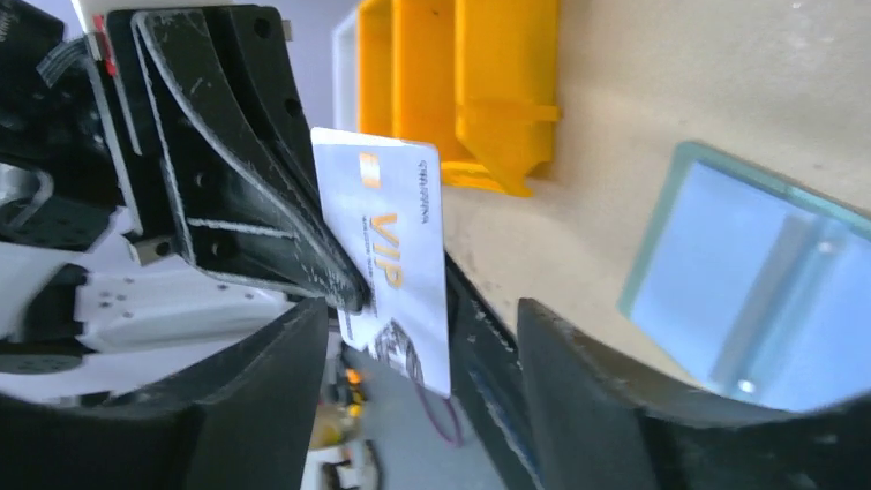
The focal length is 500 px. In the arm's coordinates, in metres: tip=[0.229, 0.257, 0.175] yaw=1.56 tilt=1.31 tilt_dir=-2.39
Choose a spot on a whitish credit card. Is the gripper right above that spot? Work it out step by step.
Whitish credit card: pixel (387, 250)
Spot straight below the gripper: (775, 281)
Gap right in the image ≈ -0.015 m
Gap up in the image ≈ 0.017 m
Image right, in the arm's axes = (cos(yaw), sin(yaw)) = (cos(1.56), sin(1.56)) = (0.011, 1.000)
Image up, in the arm's axes = (-sin(yaw), cos(yaw)) = (-1.000, 0.011)
Move = gap right × image right + gap up × image up = -0.015 × (0.011, 1.000) + 0.017 × (-1.000, 0.011) = (-0.017, -0.015) m
New position = tip + move = (0.229, 0.257) + (-0.017, -0.015) = (0.212, 0.242) m
Distance to move = √((-0.017)² + (-0.015)²) = 0.023 m
Lined up (within 0.02 m)? 0.023 ≥ 0.02, so no
